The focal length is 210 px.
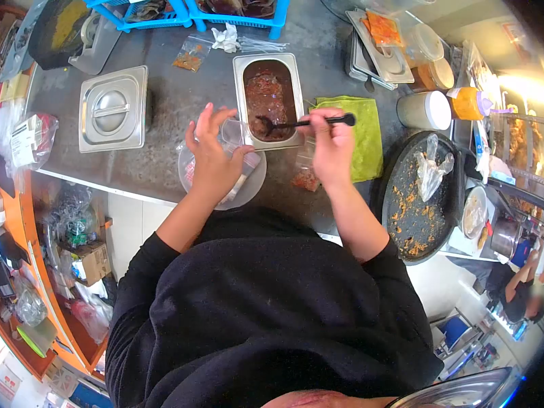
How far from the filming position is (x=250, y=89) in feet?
1.278

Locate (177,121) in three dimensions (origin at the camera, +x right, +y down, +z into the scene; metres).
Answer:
(-0.205, -0.183, 0.403)

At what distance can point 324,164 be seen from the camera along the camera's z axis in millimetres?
289

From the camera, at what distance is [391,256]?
0.327 meters

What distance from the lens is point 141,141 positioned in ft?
1.051

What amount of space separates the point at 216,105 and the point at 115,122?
0.719 feet

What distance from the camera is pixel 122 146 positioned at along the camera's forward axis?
0.319 metres

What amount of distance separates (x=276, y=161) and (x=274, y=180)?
0.044 metres

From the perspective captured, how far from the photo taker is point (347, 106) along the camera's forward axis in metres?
0.420

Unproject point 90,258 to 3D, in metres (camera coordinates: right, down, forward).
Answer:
(-1.161, 0.366, 0.951)

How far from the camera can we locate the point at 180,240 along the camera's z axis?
30.0cm

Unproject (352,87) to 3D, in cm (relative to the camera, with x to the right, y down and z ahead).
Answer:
(20.3, -28.0, 42.6)

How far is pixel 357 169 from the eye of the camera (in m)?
0.466

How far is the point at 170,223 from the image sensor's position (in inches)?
12.29

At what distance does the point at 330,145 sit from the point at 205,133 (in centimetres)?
17.4
